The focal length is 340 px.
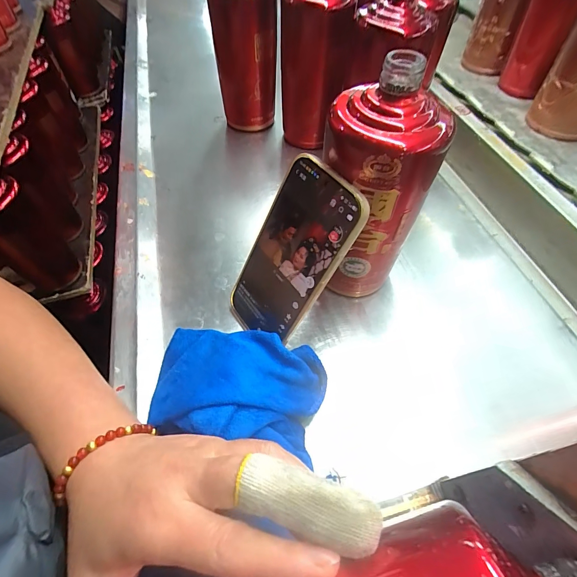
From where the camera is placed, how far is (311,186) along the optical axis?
0.249 m

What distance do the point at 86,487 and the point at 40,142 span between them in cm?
57.8

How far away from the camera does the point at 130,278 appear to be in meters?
0.350

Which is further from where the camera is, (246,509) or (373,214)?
(373,214)

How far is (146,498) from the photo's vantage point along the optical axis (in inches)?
6.35

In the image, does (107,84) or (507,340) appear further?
(107,84)

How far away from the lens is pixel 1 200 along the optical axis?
415mm

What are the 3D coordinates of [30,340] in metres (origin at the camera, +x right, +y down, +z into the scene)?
(-0.195, 0.039, 0.258)

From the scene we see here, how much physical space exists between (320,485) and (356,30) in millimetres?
402

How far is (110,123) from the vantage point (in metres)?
0.870

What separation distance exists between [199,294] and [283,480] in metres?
0.231

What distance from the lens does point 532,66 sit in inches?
18.03

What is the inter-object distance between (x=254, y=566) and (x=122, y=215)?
1.228 feet

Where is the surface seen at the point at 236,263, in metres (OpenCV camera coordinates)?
(-0.056, -0.027, 0.369)

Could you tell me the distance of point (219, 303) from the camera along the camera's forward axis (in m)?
0.341

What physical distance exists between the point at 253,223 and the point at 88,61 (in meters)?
0.787

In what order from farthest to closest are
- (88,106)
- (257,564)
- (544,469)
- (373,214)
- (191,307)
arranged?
(88,106), (191,307), (373,214), (544,469), (257,564)

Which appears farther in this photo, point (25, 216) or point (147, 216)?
point (25, 216)

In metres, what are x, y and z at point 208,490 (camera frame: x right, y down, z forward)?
(-0.038, 0.095, 0.160)

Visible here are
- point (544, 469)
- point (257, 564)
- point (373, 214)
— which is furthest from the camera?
point (373, 214)

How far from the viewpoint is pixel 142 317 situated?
32.5 centimetres

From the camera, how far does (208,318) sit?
1.089ft

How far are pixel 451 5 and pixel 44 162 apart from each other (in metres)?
0.608
